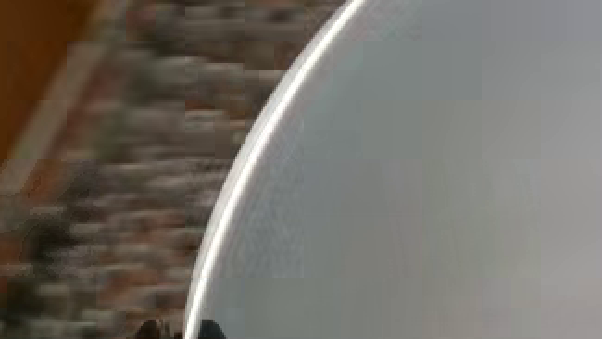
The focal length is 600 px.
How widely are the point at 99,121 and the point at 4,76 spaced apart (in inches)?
7.42

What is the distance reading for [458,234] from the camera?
0.134 meters

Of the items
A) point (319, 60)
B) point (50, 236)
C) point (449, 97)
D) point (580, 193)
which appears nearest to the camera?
point (319, 60)

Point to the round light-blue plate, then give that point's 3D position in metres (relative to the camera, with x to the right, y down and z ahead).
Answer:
[519, 176], at (0.045, 0.001, 0.137)

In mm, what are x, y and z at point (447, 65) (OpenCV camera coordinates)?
(27, -20, 118)

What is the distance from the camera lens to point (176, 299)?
46.3 centimetres

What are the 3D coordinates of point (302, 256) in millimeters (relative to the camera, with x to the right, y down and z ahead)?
(0, 16, 116)

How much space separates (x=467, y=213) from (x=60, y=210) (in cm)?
46.9

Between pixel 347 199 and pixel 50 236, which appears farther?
pixel 50 236

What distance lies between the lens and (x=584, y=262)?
0.494 ft

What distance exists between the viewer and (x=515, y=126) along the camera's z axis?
0.132 meters

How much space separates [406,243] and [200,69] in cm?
43.2

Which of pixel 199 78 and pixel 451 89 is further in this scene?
pixel 199 78

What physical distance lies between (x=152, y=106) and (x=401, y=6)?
47.5 centimetres

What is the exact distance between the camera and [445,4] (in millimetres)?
112

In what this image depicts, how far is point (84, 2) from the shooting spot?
723mm

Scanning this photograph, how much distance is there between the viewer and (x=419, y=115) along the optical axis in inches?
4.70

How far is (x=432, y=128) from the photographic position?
0.400 feet
